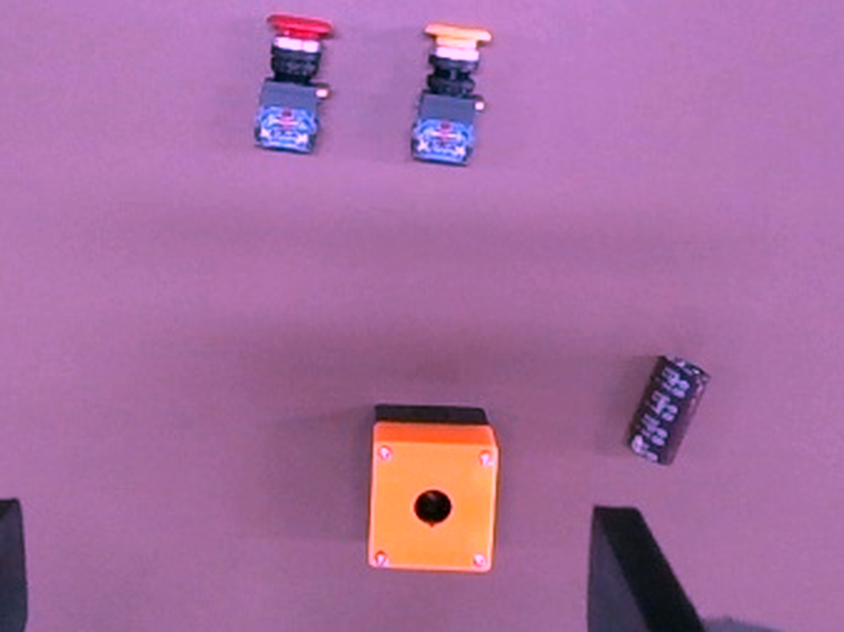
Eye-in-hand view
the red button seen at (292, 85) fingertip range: 42 cm
